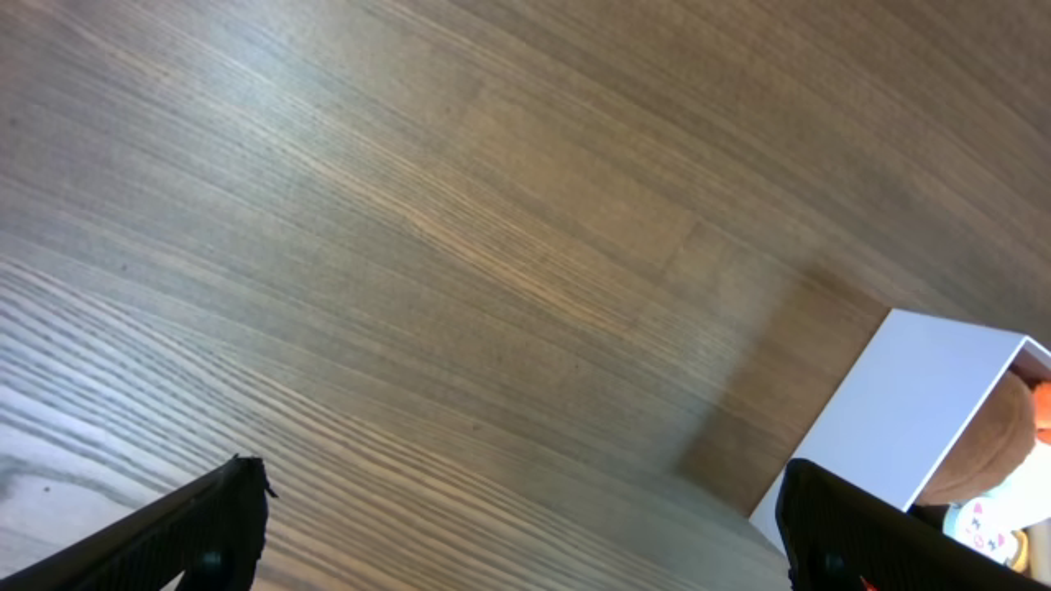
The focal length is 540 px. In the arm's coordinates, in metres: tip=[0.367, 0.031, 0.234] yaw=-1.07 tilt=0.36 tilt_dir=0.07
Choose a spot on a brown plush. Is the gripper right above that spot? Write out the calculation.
Brown plush: at (991, 450)
Spot straight below the gripper: (464, 301)
Gap right in the image ≈ 0.303 m
Gap up in the image ≈ -0.082 m
Image right, in the arm's axes = (cos(yaw), sin(yaw)) = (cos(-1.07), sin(-1.07)) = (0.480, -0.877)
Image up, in the arm's axes = (-sin(yaw), cos(yaw)) = (0.877, 0.480)
Move = gap right · image right + gap up · image up = 0.303 · (0.480, -0.877) + (-0.082) · (0.877, 0.480) = (0.074, -0.305) m
Goal = tip + move = (0.367, 0.031) + (0.074, -0.305) = (0.441, -0.274) m
Length of the move = √(0.074² + (-0.305)²) = 0.314 m
Lined up (within 0.02 m)? 0.314 ≥ 0.02, so no
